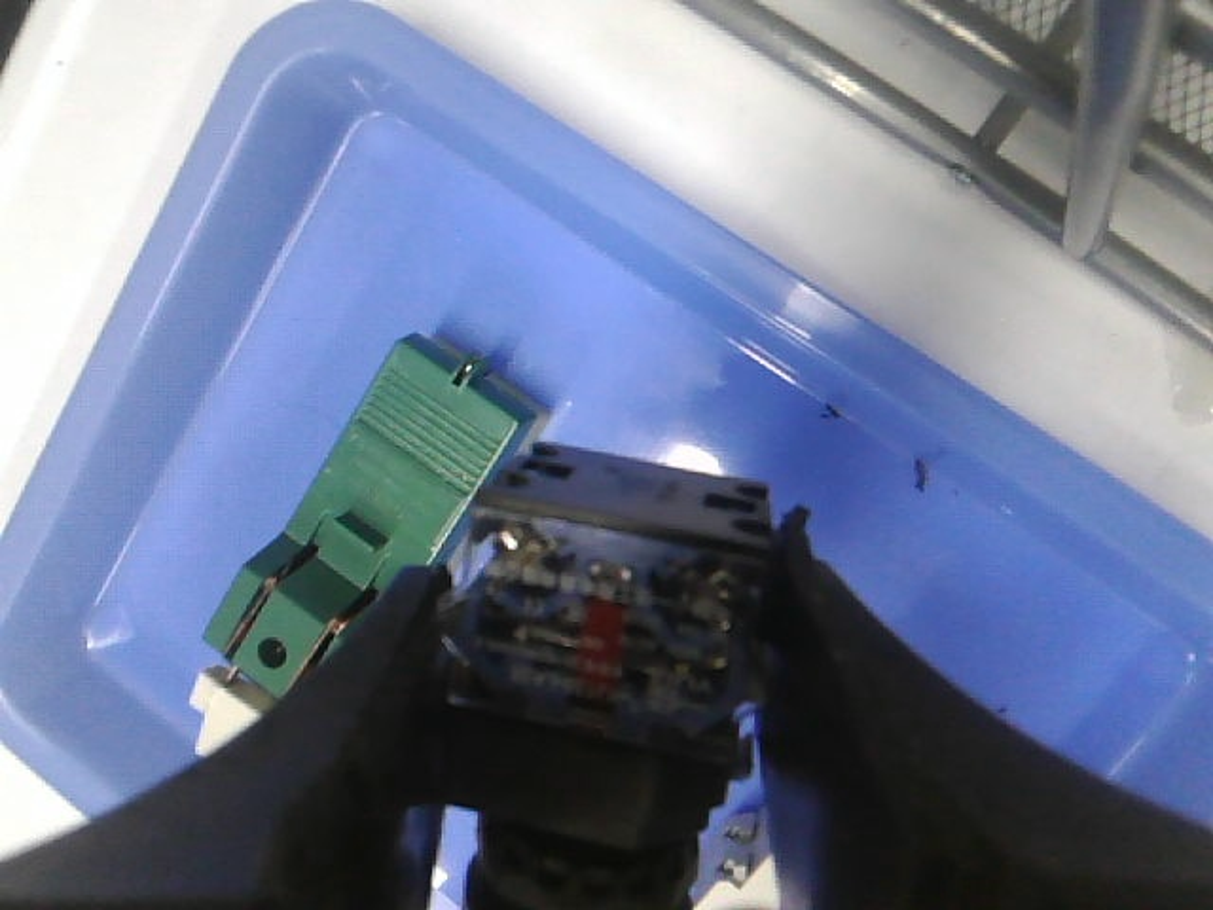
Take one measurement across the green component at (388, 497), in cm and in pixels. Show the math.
Actual size: about 10.7 cm
Opposite edges: (258, 683), (483, 363)
Apparent size = sqrt((483 - 258)^2 + (683 - 363)^2) = 391 px
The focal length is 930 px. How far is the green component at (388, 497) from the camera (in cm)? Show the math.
Distance = focal length * actual size / apparent size = 930 * 10.7 / 391 = 25.5 cm
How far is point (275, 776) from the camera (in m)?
0.073
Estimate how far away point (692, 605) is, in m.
0.106
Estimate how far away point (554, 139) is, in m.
0.238
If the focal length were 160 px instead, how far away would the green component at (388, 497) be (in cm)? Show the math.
Distance = focal length * actual size / apparent size = 160 * 10.7 / 391 = 4.4 cm
